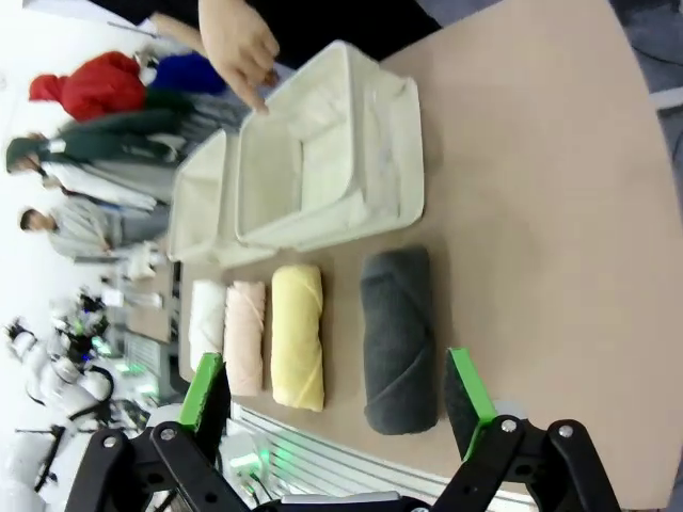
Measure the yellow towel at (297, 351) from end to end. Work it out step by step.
Actual span ≈ 21.2 cm
Edge pixels: (296, 266), (298, 407)
Span in pixels = sqrt((298 - 296)^2 + (407 - 266)^2) = 141 px
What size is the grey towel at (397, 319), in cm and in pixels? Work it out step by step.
Actual span ≈ 20.3 cm
Edge pixels: (395, 250), (402, 434)
Span in pixels = sqrt((402 - 395)^2 + (434 - 250)^2) = 184 px
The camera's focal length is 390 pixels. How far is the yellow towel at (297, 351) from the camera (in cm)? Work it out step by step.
Distance from the camera = focal length * actual span / span in pixels = 390 * 21.2 / 141 = 58.6 cm
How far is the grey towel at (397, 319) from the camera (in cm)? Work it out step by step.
Distance from the camera = focal length * actual span / span in pixels = 390 * 20.3 / 184 = 43.0 cm
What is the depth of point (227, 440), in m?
0.974
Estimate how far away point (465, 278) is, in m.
0.421
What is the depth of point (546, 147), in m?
0.358
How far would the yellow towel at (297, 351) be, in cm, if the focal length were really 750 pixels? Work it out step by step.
Distance from the camera = focal length * actual span / span in pixels = 750 * 21.2 / 141 = 112.8 cm
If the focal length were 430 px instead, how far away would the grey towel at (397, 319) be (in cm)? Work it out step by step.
Distance from the camera = focal length * actual span / span in pixels = 430 * 20.3 / 184 = 47.4 cm
